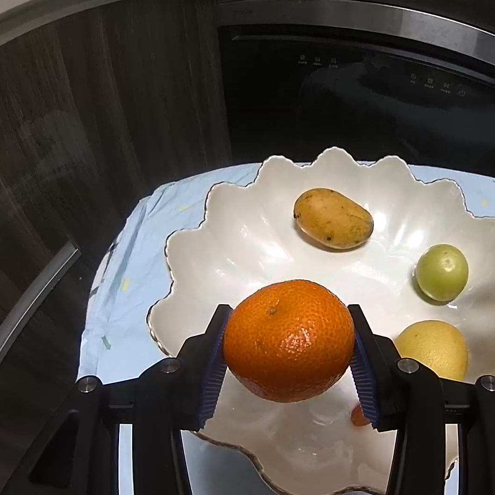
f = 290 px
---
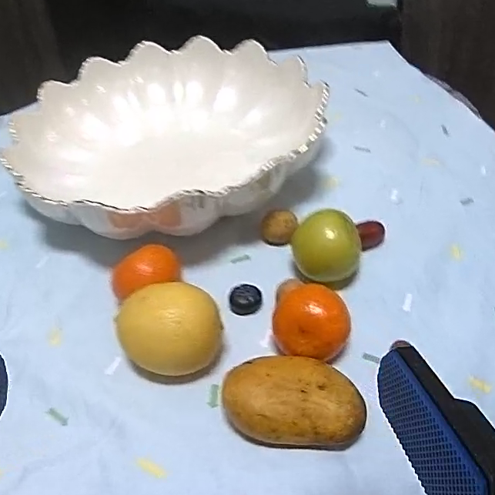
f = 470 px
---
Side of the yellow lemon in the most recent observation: left.
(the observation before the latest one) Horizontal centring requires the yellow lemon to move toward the left.
